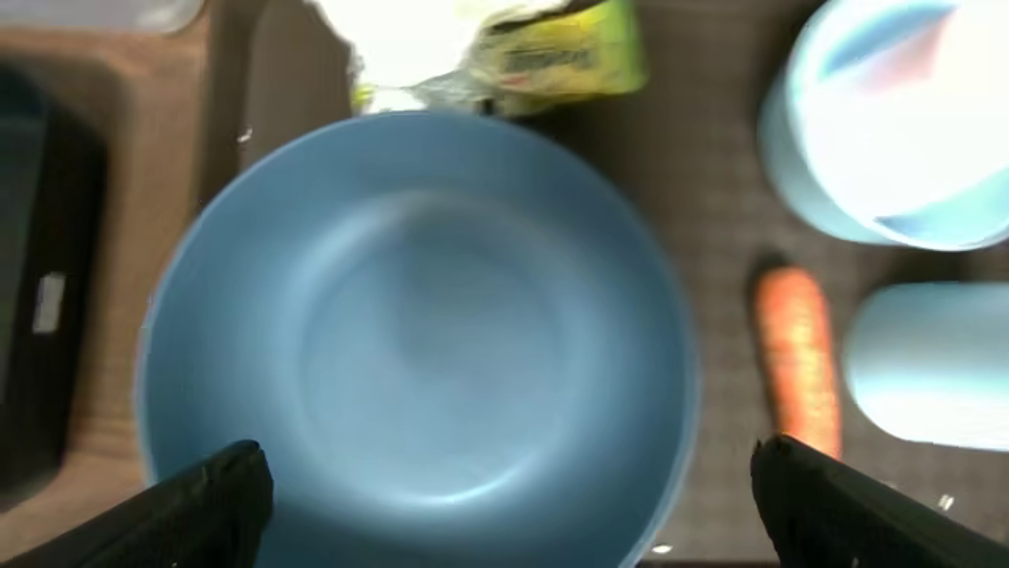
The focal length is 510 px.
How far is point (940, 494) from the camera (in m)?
0.245
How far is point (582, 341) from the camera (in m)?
0.234
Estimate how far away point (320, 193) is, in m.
0.211
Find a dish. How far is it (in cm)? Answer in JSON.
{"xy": [420, 330], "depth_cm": 23.2}
